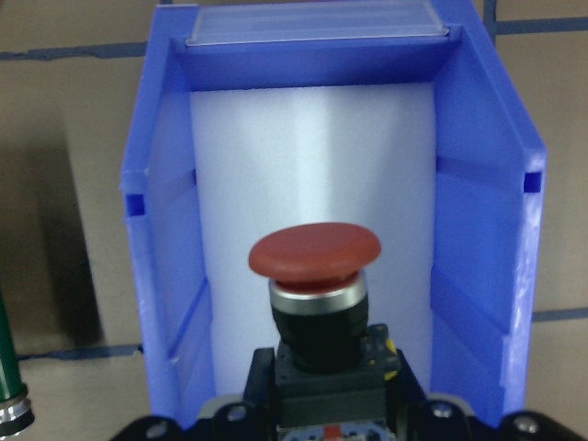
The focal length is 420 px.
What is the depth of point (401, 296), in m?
0.331
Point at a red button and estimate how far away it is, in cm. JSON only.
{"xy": [310, 256], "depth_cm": 12.7}
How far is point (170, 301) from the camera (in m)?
0.226
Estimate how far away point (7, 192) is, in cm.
33.1
